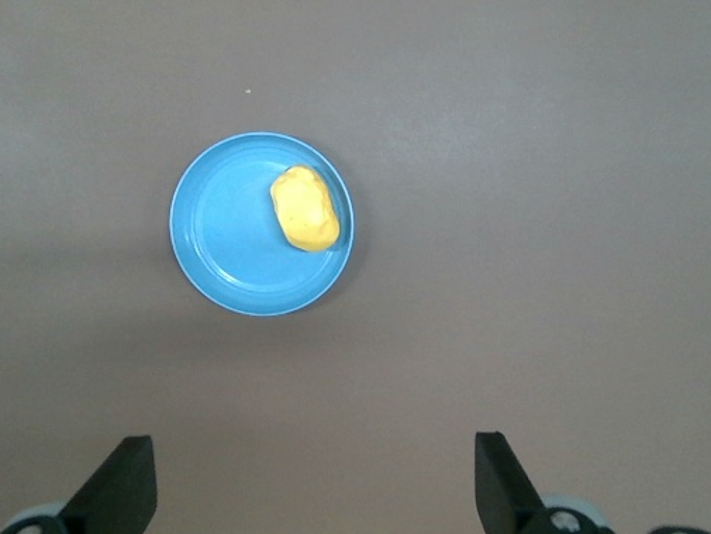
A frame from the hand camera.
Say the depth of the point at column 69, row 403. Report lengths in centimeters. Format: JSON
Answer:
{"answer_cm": 63.3}
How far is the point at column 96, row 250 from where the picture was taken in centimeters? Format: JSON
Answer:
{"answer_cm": 60.6}
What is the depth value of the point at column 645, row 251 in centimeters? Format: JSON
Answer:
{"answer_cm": 61.7}
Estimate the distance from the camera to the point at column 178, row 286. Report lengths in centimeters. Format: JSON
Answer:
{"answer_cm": 61.4}
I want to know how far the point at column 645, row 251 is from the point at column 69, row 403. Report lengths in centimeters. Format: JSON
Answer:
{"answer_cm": 68.4}
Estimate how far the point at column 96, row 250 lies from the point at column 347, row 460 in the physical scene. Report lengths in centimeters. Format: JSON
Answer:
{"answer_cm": 37.5}
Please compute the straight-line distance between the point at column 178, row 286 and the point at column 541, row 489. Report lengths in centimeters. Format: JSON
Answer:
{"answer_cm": 48.8}
